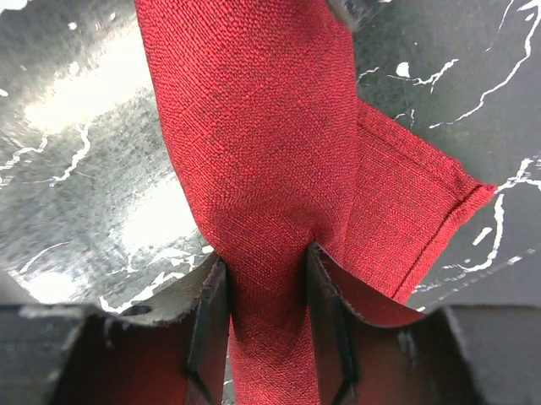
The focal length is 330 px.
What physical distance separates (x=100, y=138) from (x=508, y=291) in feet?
0.701

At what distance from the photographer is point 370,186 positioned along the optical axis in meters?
0.149

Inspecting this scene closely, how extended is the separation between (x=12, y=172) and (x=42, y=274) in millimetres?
48

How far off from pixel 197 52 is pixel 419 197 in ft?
0.369

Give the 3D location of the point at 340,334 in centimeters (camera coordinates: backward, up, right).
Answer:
(-7.3, -2.8, 1.5)

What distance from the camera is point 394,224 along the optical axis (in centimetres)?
15.4

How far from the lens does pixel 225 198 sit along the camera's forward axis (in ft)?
0.373

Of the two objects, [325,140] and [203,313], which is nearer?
[203,313]

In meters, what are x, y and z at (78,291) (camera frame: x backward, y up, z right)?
(-0.155, -0.041, -0.093)

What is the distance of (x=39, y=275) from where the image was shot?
152mm

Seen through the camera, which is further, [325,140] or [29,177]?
[29,177]

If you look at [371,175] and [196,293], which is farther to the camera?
[371,175]

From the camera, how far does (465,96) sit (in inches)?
5.63

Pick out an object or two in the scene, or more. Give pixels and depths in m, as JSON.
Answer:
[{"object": "napkin", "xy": [254, 144], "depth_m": 0.108}]

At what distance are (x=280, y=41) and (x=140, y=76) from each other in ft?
0.206

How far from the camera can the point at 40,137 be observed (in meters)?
0.135

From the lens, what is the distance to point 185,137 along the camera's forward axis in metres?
0.110

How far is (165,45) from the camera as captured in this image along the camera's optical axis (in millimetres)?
102
